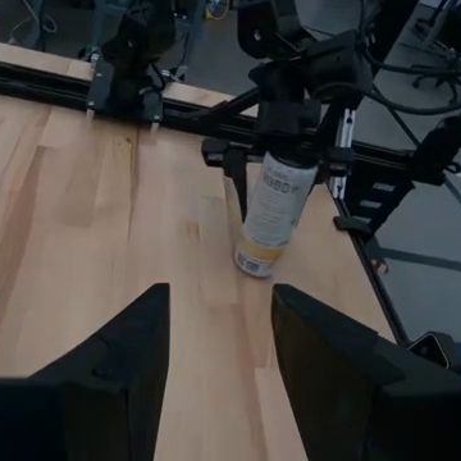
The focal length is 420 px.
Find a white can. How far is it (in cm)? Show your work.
Pixel: (283, 186)
Edges: (249, 208), (296, 224)
Size in pixels = √((296 − 249)² + (224 − 208)²) = 50 px
Real size ≈ 5.7 cm
Distance from the camera = focal length × real size / size in pixels = 420 × 5.7 / 50 = 47.9 cm
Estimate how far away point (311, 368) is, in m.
0.08
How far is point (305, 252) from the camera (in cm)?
58.3
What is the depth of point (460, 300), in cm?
196.1
